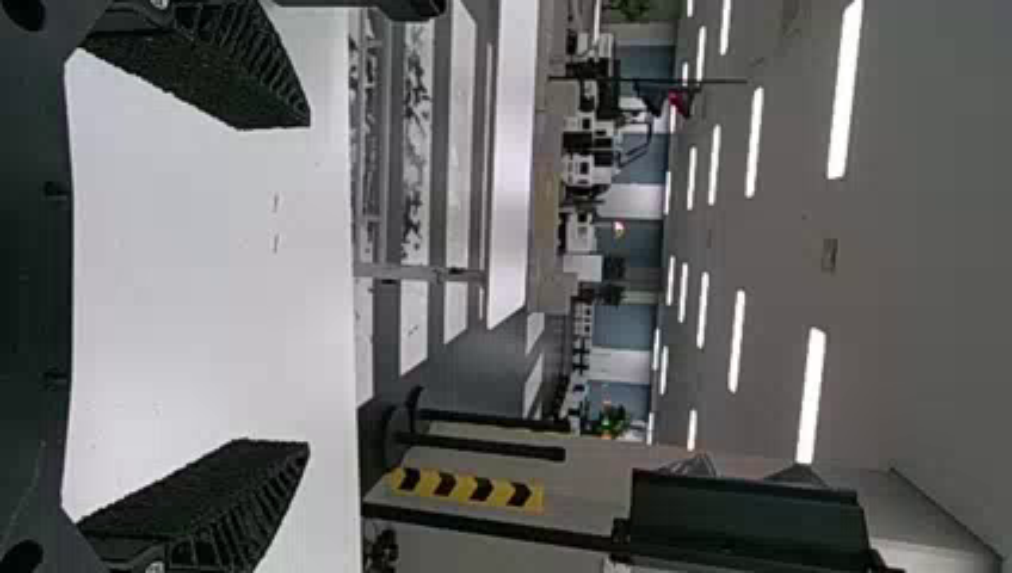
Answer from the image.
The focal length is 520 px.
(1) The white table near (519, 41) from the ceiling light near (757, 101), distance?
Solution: Straight line: 564.6 centimeters.
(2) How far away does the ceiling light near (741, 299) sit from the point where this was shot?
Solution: Close to 642.2 centimeters.
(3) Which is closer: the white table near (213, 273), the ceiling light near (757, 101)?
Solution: The white table is closest.
